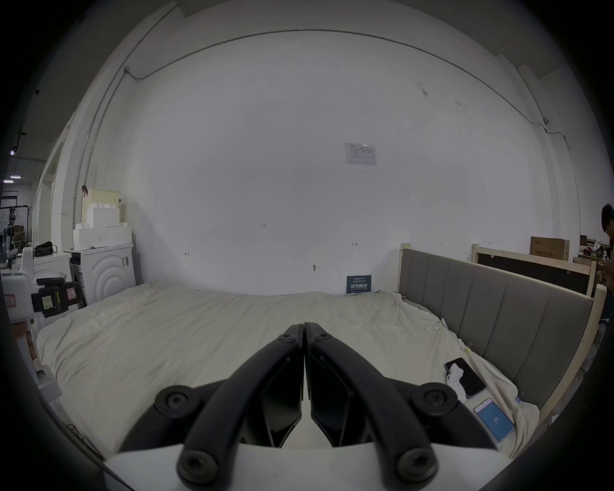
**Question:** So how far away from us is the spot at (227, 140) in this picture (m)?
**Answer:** The spot at (227, 140) sits 1.139 m from the camera.

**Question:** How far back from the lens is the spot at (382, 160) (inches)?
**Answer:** From where the picture was taken, the spot at (382, 160) is about 44.8 in away.

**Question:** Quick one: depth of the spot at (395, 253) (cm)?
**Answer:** The spot at (395, 253) is at a depth of 119.4 cm.

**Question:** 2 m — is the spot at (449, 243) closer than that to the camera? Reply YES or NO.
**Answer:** YES.

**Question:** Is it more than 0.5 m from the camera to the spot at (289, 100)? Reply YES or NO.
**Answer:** YES.

